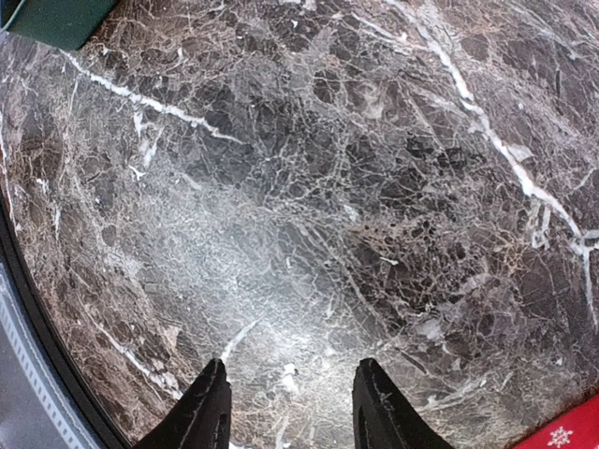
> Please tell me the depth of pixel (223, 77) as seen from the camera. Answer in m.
0.176
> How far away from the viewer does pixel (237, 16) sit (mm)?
175
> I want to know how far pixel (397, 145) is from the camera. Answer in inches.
5.7
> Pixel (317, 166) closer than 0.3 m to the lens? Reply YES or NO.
YES
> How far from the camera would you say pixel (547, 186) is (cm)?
12.0
